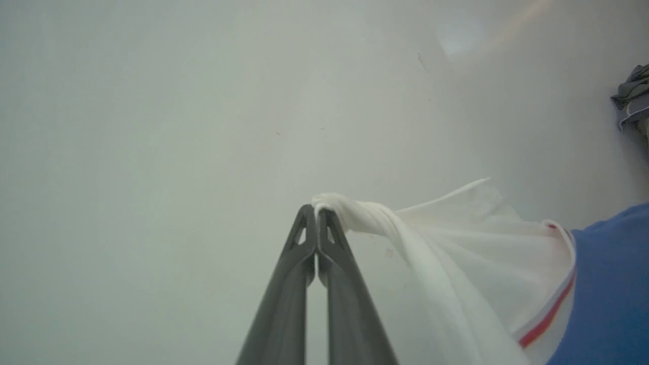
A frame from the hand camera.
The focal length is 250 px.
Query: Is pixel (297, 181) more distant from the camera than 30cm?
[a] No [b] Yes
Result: b
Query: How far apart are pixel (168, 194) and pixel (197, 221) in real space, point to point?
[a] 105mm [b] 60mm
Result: b
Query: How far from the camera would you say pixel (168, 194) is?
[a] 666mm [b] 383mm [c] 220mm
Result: b
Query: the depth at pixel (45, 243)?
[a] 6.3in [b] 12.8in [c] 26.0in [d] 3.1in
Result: b
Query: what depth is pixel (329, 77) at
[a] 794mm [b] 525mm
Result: b
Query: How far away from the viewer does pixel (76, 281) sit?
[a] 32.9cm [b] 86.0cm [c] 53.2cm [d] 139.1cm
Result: a
